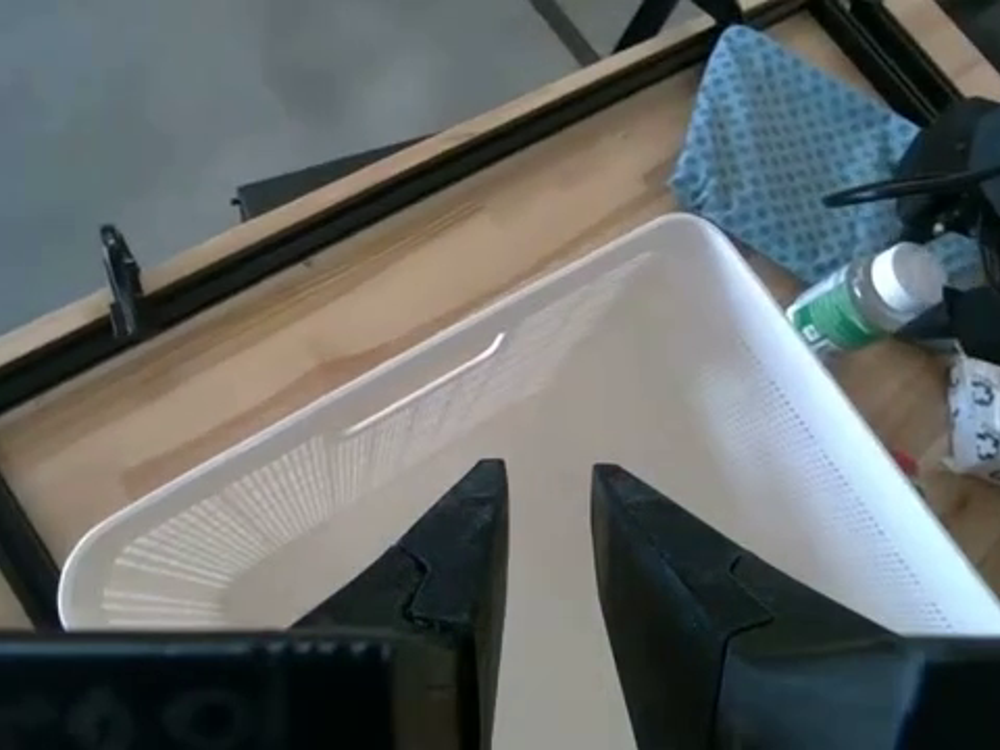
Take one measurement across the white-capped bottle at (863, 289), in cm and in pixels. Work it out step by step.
True size ≈ 5.7 cm
Endpoints: (849, 265), (888, 331)
Size in the image = √((888 - 849)² + (331 - 265)²) = 77 px
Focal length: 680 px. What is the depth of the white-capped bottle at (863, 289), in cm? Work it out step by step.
Distance from the camera = focal length · true size / size in the image = 680 · 5.7 / 77 = 50.3 cm
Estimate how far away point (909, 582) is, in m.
0.32
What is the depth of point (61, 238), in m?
1.31
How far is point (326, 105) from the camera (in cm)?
156.2
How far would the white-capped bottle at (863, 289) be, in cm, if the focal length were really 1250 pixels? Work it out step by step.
Distance from the camera = focal length · true size / size in the image = 1250 · 5.7 / 77 = 92.5 cm
